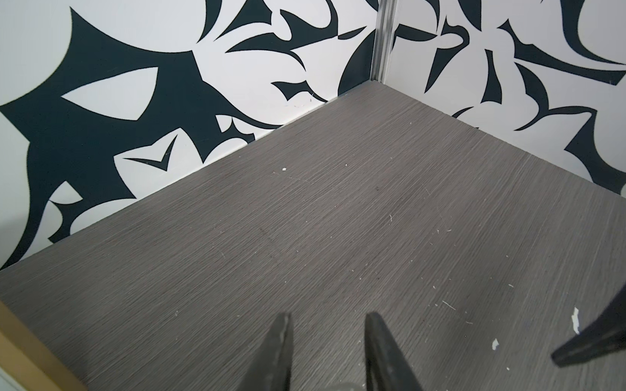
Pixel [381, 7] has a depth from the camera of 23.1 in.
Along the camera's viewing axis, pixel [375, 47] is 25.4 in out.
distance from pixel [179, 389] to pixel [430, 389] is roughly 10.2 in
From the camera's viewpoint, the closer of pixel [430, 389] and pixel [198, 302] is pixel [430, 389].
